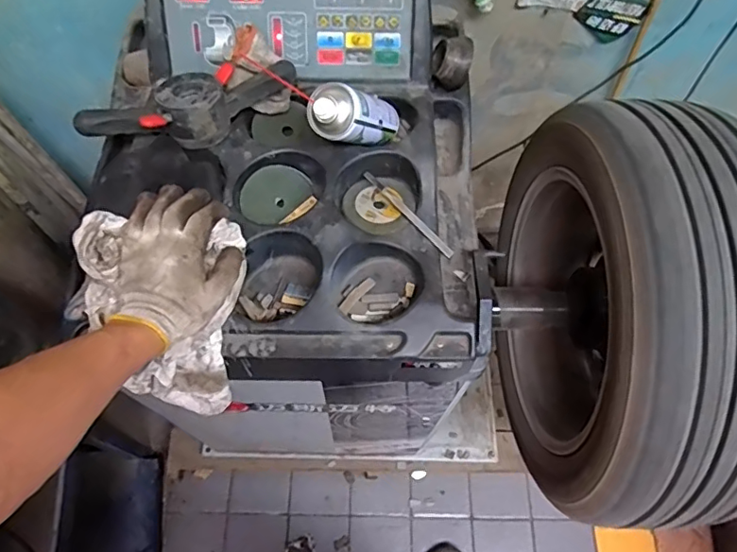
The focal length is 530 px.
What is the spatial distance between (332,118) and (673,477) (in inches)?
21.78

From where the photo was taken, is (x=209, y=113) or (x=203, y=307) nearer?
(x=203, y=307)

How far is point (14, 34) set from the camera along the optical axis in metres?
1.055

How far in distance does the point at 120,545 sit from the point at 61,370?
1.019 meters

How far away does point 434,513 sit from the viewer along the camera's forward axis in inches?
53.58

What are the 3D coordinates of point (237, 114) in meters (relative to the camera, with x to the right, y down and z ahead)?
(-0.177, -0.217, 0.720)

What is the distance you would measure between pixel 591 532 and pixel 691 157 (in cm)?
109.8

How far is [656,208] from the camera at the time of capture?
22.12 inches

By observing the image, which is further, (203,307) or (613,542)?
(613,542)

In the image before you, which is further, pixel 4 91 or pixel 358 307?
pixel 4 91

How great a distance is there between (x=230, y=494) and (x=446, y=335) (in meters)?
0.989

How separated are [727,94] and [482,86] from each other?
562 mm

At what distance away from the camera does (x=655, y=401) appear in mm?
554

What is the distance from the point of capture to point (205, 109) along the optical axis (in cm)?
65.9

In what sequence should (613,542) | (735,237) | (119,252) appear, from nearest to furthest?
(735,237)
(119,252)
(613,542)

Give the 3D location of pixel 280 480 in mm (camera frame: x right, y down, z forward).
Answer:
(-230, 531, 1387)

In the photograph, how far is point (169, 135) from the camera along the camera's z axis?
68.7 cm

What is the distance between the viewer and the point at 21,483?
36.7 cm

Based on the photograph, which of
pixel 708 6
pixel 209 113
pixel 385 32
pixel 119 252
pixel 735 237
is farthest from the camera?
pixel 708 6

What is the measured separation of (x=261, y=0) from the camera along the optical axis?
73.7 cm

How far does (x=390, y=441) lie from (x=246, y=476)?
0.410 metres

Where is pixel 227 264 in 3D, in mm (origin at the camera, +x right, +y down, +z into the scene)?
(-160, -13, 604)

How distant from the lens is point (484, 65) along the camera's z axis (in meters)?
1.168
